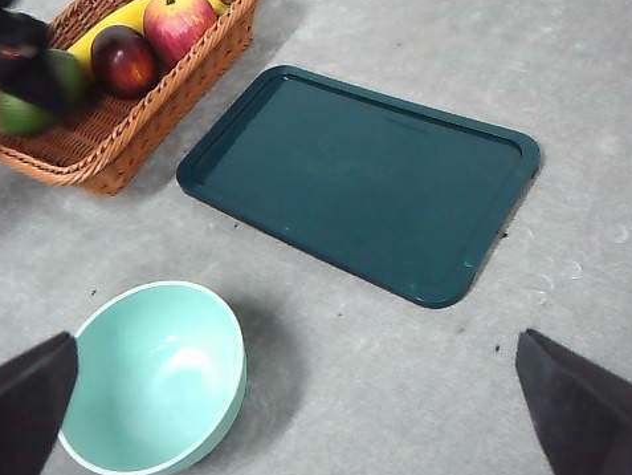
Could you estimate how far the yellow banana at pixel (119, 19) is from the camera? A rough figure will do. Answer: approximately 571 mm
What's the depth of the teal bowl at pixel (157, 374) in this frame? A rough figure will do. Answer: approximately 408 mm
Looking at this photo, what's the depth of the avocado at pixel (28, 104)? A rough figure will do. Answer: approximately 479 mm
So how far away from us is the dark green tray at pixel (359, 178) in this picture? A rough figure will do. Answer: approximately 473 mm
Need depth of the dark maroon fruit at pixel (122, 59) from the camera. A rough figure will do. Answer: approximately 529 mm
Compared with pixel (309, 231), is the red-orange fruit at pixel (178, 21) farther from the camera? Return a boolean. Answer: true
How far is the yellow banana at pixel (119, 19) to the dark maroon fruit at pixel (122, 59)? A rough figure will do. Answer: approximately 69 mm
